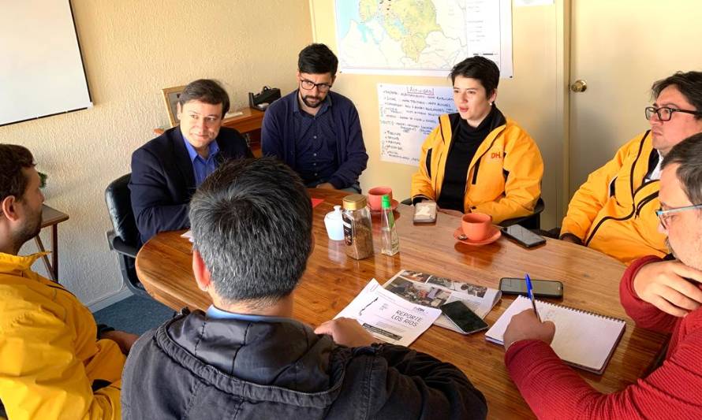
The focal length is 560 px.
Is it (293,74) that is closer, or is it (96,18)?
(96,18)

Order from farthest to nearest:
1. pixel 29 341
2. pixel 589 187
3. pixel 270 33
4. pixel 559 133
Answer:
1. pixel 270 33
2. pixel 559 133
3. pixel 589 187
4. pixel 29 341

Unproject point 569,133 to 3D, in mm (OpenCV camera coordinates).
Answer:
(1163, -406, 2967)

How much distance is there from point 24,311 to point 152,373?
58 centimetres

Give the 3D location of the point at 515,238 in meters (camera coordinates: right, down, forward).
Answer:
(0.51, 0.09, 1.74)

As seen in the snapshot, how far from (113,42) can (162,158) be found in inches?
44.4

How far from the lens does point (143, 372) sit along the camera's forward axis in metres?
0.89

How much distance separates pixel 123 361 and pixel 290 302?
2.97 feet

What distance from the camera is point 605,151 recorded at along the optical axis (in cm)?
288

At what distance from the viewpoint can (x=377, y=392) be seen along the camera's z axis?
2.71ft

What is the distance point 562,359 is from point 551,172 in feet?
6.70

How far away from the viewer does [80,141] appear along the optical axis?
298 centimetres

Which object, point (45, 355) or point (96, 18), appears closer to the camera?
point (45, 355)

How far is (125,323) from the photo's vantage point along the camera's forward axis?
3062mm

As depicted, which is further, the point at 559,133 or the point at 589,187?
the point at 559,133

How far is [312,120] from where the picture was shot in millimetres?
2990

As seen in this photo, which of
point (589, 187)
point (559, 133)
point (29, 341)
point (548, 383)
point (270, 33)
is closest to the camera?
point (548, 383)

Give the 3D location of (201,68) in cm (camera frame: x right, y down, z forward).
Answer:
(-91, -86, 339)

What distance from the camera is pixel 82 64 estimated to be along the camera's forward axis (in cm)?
290

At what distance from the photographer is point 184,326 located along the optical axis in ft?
2.87

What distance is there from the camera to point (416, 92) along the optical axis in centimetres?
351

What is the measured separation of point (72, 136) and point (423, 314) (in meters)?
2.36

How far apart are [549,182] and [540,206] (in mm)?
731
